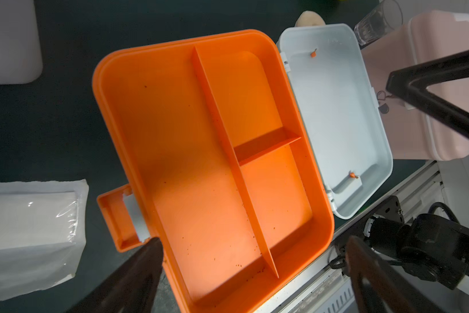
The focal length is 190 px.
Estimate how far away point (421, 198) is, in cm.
47.1
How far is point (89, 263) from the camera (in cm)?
21.9
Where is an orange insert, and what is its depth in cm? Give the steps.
Location: (196, 103)
Edges: (101, 210), (308, 142)
Apparent span = √((308 − 101)² + (210 − 142)²) = 218 px
Physical span ≈ 18.4 cm
Depth = focal length × physical span ÷ apparent span = 190 × 18.4 ÷ 218 = 16.0 cm
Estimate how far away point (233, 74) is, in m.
0.187
